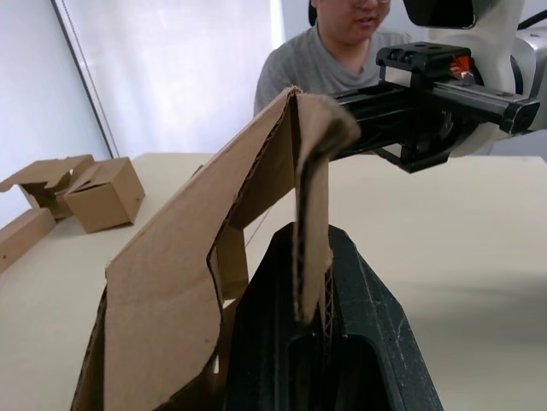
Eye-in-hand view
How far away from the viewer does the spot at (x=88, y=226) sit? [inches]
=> About 20.6 inches.
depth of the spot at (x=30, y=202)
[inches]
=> About 21.9 inches.
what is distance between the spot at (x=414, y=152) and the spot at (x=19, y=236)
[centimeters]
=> About 58.3 centimeters.
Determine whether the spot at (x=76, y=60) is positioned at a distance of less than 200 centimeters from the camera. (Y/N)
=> Y.
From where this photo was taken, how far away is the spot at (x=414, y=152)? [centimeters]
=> About 17.1 centimeters.
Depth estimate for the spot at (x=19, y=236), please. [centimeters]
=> About 51.4 centimeters.
